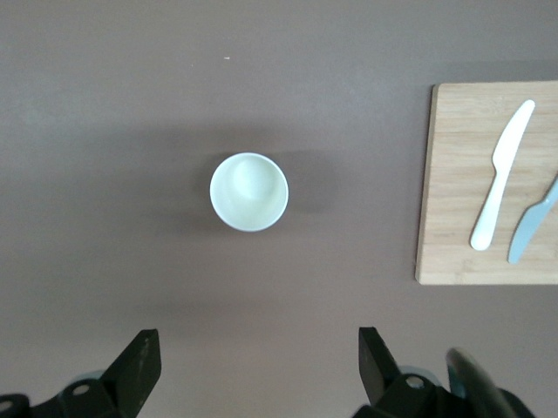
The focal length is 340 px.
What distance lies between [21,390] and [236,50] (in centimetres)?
55.8

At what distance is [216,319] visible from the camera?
45.0 centimetres

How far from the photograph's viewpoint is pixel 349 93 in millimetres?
376

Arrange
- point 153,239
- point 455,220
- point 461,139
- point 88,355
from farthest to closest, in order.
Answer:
point 88,355 > point 153,239 > point 455,220 > point 461,139

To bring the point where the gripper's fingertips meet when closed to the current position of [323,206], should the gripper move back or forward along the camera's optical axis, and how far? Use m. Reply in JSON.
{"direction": "forward", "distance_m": 0.245}

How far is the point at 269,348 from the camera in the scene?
18.10 inches

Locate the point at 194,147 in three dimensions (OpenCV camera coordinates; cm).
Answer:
(-10.1, -7.3, 39.4)

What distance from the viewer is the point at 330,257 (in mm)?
425

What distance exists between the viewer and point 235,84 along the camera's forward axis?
0.38 m

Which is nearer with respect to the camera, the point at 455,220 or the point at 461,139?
the point at 461,139

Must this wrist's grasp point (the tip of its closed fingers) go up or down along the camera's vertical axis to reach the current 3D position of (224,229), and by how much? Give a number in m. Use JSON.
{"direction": "up", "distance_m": 0.036}

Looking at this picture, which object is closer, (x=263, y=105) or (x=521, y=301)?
(x=263, y=105)

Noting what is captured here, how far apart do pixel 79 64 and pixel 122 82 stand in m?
0.05

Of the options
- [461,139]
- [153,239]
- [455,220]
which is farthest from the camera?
[153,239]

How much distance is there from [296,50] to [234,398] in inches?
18.41

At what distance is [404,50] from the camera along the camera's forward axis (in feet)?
1.19

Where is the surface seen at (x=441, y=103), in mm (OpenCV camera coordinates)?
(174, -116, 363)

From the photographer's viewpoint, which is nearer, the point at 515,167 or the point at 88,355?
the point at 515,167

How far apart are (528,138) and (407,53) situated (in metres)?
0.16

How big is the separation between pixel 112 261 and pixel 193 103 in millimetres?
228

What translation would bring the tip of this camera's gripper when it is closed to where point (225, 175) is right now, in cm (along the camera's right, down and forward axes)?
(-4.7, -9.6, 18.5)

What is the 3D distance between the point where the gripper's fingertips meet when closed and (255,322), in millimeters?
301

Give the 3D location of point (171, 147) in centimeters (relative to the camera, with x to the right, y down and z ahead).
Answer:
(-12.9, -7.4, 39.5)

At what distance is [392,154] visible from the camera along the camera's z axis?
39.2 cm

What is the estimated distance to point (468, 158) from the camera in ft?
1.24

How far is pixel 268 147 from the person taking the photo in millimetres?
393

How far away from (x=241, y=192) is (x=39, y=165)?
249 millimetres
